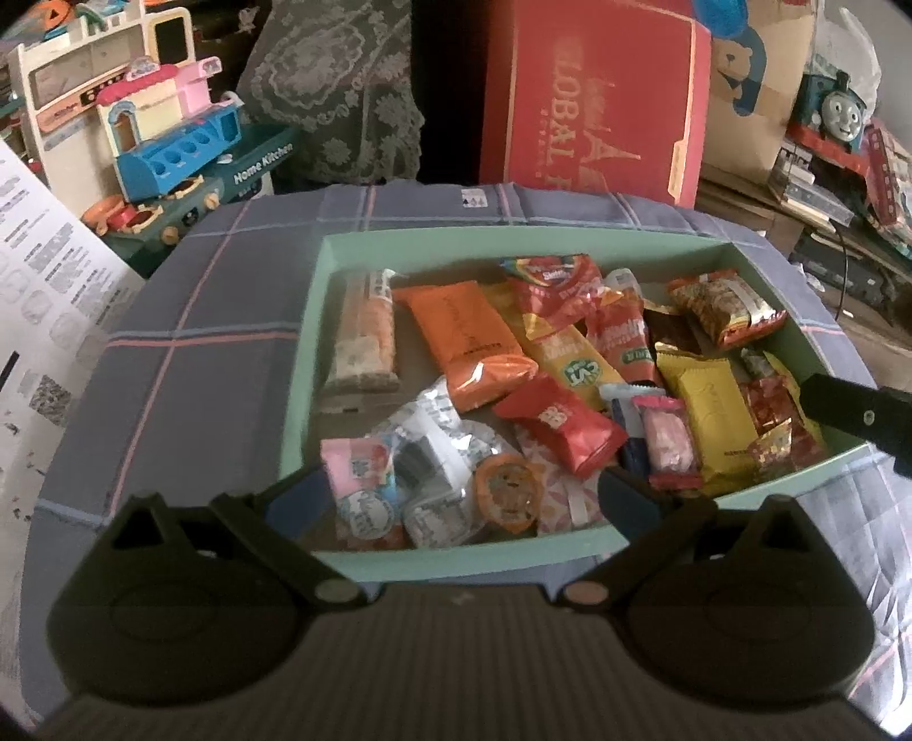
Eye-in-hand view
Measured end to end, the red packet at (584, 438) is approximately 2.8 in.
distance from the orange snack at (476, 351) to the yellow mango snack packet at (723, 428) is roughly 7.1 in
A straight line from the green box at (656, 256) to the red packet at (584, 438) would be 8.7 in long.
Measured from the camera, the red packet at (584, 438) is 9.1 in away.
